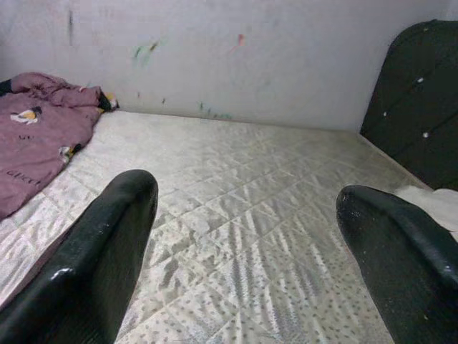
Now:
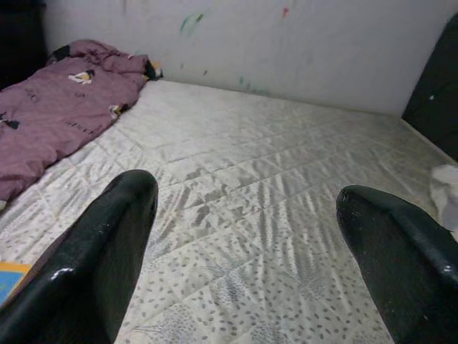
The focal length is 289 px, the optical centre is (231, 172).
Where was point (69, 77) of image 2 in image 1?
[11, 117]
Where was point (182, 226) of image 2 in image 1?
[148, 290]
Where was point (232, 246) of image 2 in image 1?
[205, 307]
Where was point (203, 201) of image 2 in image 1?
[170, 254]
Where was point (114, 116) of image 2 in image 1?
[66, 159]
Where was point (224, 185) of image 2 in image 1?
[192, 231]
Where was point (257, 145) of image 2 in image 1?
[224, 178]
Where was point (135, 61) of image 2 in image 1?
[87, 93]
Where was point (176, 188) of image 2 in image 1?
hidden
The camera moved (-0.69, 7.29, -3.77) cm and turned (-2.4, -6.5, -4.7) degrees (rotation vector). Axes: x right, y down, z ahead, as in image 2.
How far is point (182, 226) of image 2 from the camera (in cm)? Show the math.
In image 1: (148, 290)
Lens distortion: small
With the camera's turn undone = (148, 290) rotated by (2.4, 6.5, 4.7) degrees = (175, 268)
Disparity in y = 268 - 226 = 42 px
Pixels from centre = 268 - 172 = 96 px
Depth = (focal length · move down - pixels from centre · move ahead) / disparity = (289 · 7.29 - 96 · (-3.77)) / 42 = (2106.81 - (-361.92)) / 42 = 2468.73 / 42 = 58.8 cm
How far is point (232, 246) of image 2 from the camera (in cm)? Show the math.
In image 1: (205, 307)
Lens distortion: small
With the camera's turn undone = (205, 307) rotated by (2.4, 6.5, 4.7) degrees = (228, 291)
Disparity in y = 291 - 246 = 45 px
Pixels from centre = 291 - 172 = 119 px
Depth = (focal length · move down - pixels from centre · move ahead) / disparity = (289 · 7.29 - 119 · (-3.77)) / 45 = (2106.81 - (-448.63)) / 45 = 2555.44 / 45 = 56.8 cm
